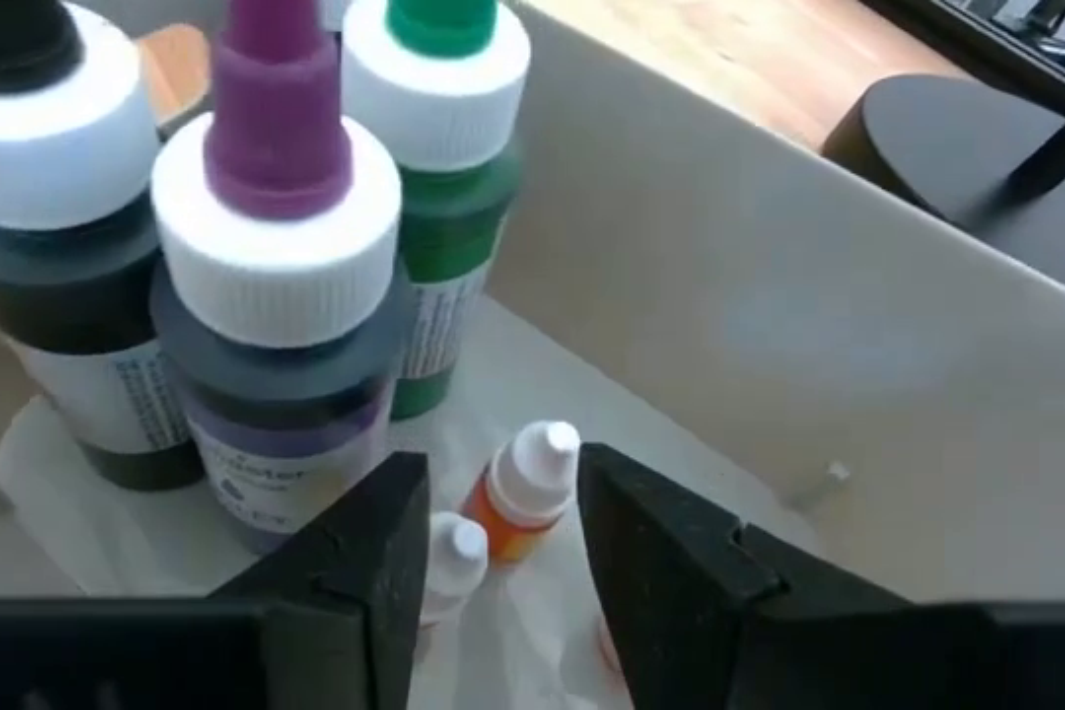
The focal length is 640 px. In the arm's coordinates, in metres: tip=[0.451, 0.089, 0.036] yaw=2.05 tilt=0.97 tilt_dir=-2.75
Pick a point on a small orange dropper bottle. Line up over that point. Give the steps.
Small orange dropper bottle: pixel (523, 490)
Going straight down, the gripper lands at: (482, 511)
Error right in the picture ≈ 0.007 m
Error up in the picture ≈ 0.002 m
Picture right, in the arm's axes = (cos(yaw), sin(yaw)) = (cos(2.05), sin(2.05)) = (-0.461, 0.887)
Picture up, in the arm's axes = (-sin(yaw), cos(yaw)) = (-0.887, -0.461)
Move = error right × picture right + error up × picture up = 0.007 × (-0.461, 0.887) + 0.002 × (-0.887, -0.461) = (-0.005, 0.005) m
Goal = tip + move = (0.451, 0.089) + (-0.005, 0.005) = (0.446, 0.094) m
Length of the move = √((-0.005)² + 0.005²) = 0.007 m
Lined up before the move (within 0.02 m)? 0.007 < 0.02, so yes
